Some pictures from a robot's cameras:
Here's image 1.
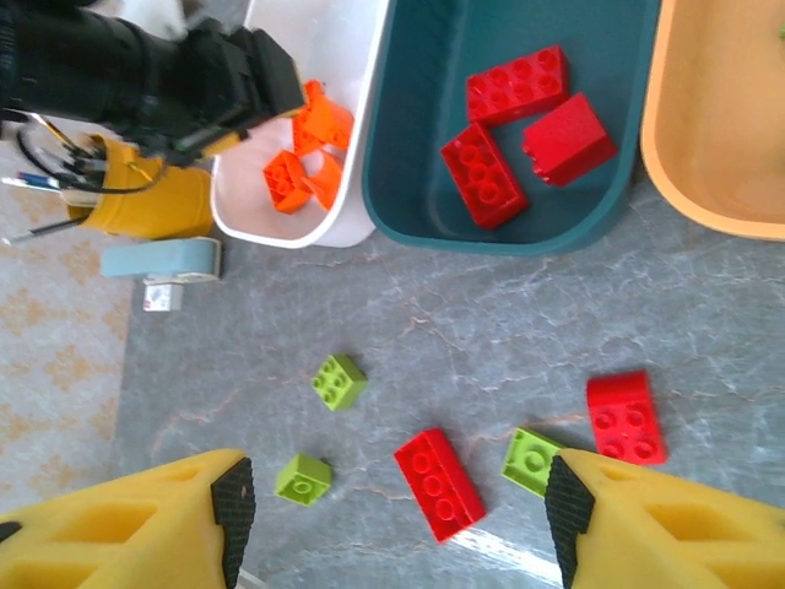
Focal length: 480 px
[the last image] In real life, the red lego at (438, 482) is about 6 cm long.
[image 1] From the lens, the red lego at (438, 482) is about 31 cm away.
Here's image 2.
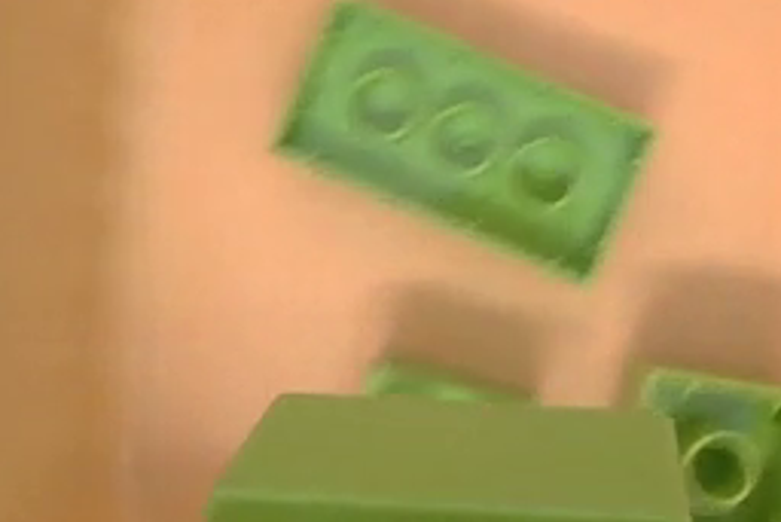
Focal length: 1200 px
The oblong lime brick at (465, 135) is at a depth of 22 cm.
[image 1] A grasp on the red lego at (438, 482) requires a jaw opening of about 4 cm.
